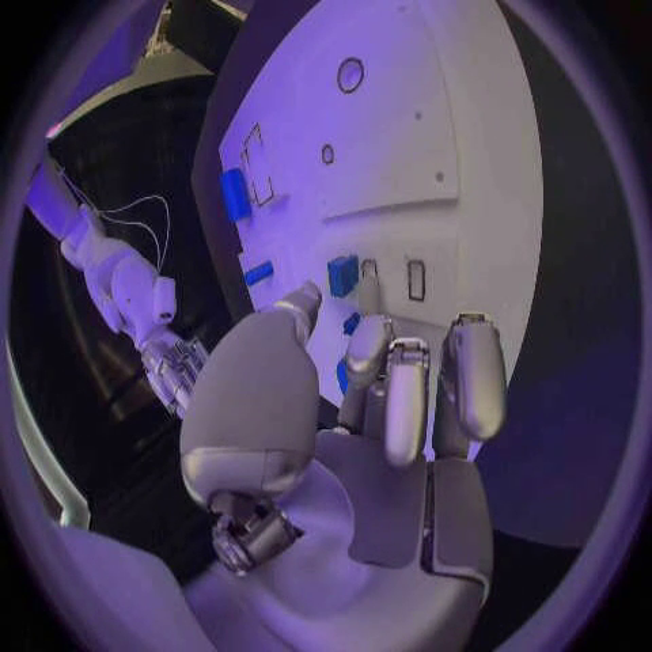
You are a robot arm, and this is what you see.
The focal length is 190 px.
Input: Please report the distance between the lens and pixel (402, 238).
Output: 11 cm
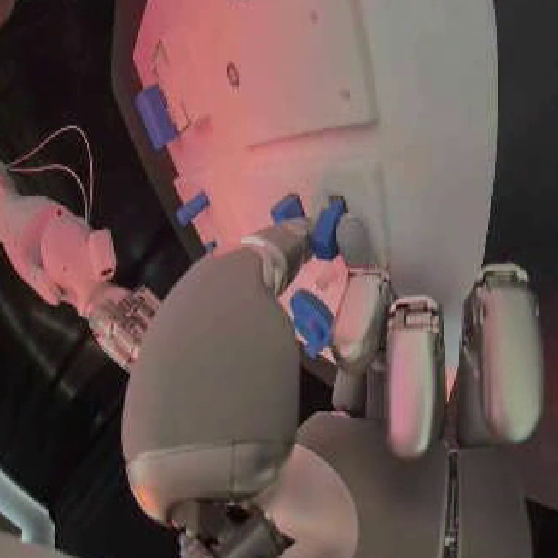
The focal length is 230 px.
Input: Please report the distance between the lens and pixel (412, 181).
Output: 9 cm
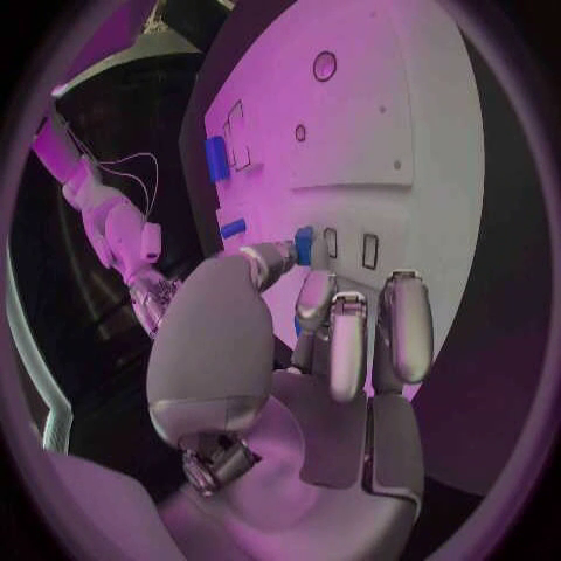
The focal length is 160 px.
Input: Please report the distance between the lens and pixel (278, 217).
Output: 18 cm
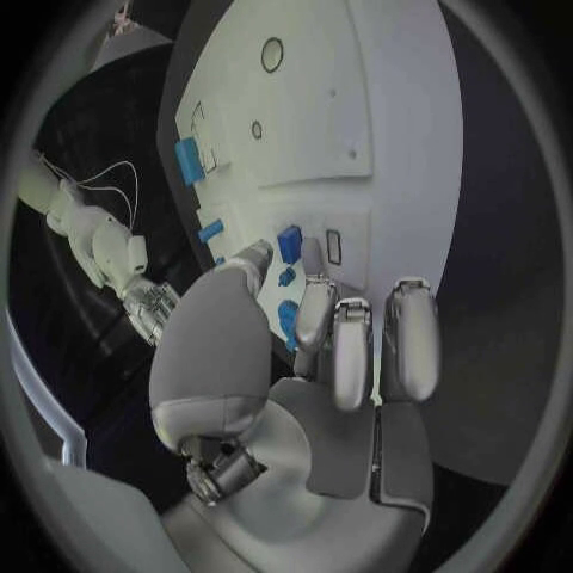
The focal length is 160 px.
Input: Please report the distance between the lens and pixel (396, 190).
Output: 7 cm
